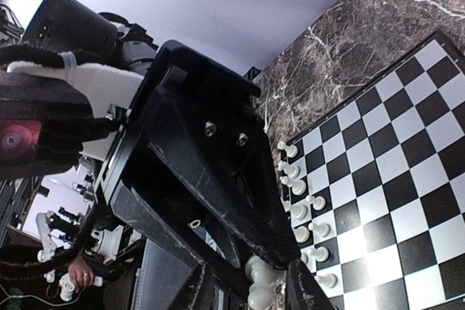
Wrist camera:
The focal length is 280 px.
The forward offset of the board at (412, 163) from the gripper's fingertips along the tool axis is 14 cm.
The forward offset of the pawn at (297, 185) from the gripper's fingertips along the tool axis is 22 cm.
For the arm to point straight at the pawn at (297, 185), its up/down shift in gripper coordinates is 12 cm down.
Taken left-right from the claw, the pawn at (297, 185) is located 6 cm to the right.
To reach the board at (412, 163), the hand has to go right.
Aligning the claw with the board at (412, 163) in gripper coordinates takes 16 cm to the right and 4 cm down.
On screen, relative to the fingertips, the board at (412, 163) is higher.
